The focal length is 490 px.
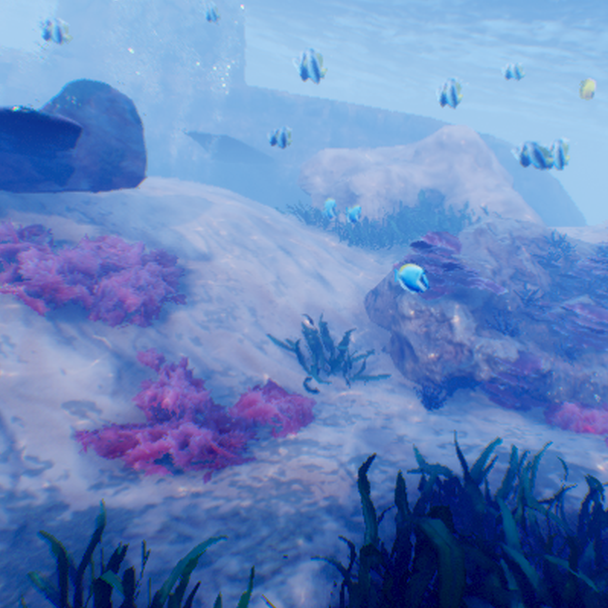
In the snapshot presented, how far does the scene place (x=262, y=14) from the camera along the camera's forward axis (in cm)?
3354

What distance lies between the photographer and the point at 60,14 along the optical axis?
26477 mm

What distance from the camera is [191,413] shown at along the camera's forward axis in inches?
257

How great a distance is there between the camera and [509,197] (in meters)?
15.7

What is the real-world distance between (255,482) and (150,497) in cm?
107

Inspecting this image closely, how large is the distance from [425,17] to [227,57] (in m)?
11.7

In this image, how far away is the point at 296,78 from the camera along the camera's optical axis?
200 ft

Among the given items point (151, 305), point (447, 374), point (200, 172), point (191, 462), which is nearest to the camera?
point (191, 462)

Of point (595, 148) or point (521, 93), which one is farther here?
point (595, 148)

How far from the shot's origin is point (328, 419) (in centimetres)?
772

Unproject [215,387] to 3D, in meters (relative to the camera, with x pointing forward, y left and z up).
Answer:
(8.05, 1.33, -1.27)

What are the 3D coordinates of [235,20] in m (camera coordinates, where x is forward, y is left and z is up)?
(25.33, 3.58, 15.22)

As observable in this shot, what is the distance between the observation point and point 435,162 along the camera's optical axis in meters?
17.4

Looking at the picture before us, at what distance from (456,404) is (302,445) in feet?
11.2

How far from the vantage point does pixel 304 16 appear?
31.6 metres

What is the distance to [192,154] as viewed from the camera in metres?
23.4

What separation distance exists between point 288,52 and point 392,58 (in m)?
11.8

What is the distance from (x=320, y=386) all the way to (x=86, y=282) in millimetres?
4179

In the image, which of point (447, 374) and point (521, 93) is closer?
point (447, 374)

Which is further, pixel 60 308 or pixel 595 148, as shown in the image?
pixel 595 148

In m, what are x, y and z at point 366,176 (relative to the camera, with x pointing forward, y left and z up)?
(16.34, -2.21, 4.46)

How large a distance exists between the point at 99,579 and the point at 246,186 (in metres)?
21.6

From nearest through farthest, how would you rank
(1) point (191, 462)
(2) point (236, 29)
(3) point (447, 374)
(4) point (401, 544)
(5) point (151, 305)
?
(4) point (401, 544)
(1) point (191, 462)
(5) point (151, 305)
(3) point (447, 374)
(2) point (236, 29)
